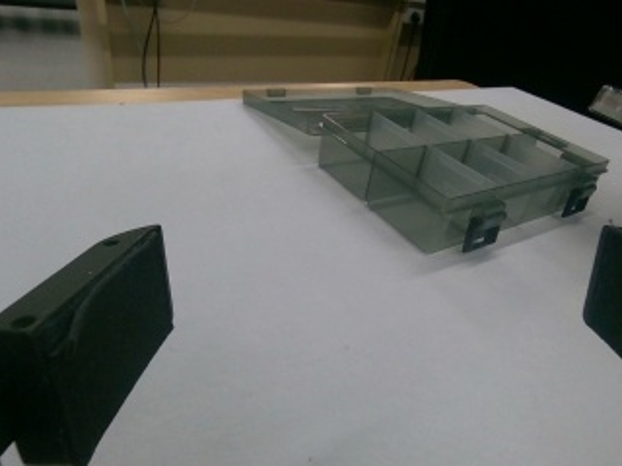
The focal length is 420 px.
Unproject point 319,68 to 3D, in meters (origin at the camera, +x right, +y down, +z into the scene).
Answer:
(0.039, -0.690, 1.771)

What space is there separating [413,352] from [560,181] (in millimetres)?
186

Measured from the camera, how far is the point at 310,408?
6.37 inches

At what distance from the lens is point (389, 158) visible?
0.859 ft

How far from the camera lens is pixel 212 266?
0.222m

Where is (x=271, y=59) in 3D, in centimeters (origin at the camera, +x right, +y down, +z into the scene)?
(-15.3, -67.9, 165.2)

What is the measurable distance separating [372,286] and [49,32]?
12.170 feet

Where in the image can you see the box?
(463, 166)

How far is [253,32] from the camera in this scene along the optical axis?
1.563 m

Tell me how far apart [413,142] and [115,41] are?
1412 millimetres

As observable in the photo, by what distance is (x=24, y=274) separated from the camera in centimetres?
20.0

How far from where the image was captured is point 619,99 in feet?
0.859

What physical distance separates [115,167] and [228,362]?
7.09 inches

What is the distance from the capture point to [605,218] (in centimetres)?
33.3

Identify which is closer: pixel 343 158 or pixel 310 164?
pixel 343 158

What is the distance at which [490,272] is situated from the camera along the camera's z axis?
0.251 metres

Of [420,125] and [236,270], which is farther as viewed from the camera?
[420,125]

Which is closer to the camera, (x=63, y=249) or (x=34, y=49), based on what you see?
(x=63, y=249)
